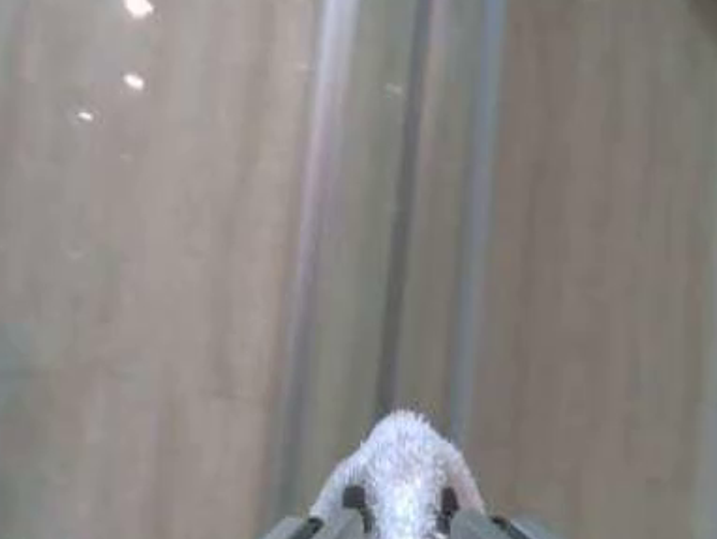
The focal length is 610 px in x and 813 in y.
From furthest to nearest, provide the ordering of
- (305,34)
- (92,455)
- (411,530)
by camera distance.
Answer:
(305,34), (92,455), (411,530)

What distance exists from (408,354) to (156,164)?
446 millimetres

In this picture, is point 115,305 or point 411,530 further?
point 115,305

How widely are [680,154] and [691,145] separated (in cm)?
3.5

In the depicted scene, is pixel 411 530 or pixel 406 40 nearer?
pixel 411 530

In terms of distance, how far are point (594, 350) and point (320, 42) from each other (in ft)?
2.160

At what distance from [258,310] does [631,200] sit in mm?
758

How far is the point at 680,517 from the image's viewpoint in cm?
117.1

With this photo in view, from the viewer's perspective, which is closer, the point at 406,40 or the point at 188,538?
the point at 188,538

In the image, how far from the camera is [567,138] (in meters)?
1.167

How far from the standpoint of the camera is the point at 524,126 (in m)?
1.138

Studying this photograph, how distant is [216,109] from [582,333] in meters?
0.724

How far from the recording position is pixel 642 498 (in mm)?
1148

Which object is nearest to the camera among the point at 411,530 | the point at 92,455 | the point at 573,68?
the point at 411,530

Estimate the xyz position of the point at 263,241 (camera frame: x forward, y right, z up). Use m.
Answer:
(0.965, -0.149, 0.033)

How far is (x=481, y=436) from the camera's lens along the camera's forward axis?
3.450ft

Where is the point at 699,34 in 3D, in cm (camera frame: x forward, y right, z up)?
(129.1, 72.5, 37.4)

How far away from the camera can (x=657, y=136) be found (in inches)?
48.66

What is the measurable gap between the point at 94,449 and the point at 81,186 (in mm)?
284

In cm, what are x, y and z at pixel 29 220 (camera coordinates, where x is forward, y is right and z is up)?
(86.0, -46.2, 5.1)

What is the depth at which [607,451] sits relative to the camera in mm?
1133

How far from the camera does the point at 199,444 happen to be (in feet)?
2.982

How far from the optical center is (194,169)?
939mm
